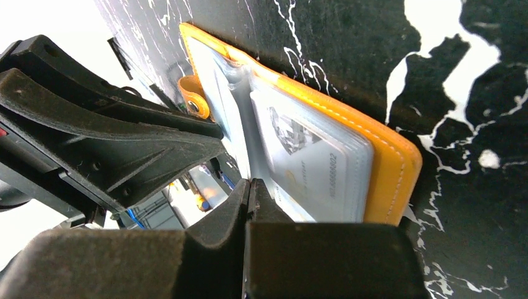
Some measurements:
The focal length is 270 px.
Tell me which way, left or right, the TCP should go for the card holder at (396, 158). right
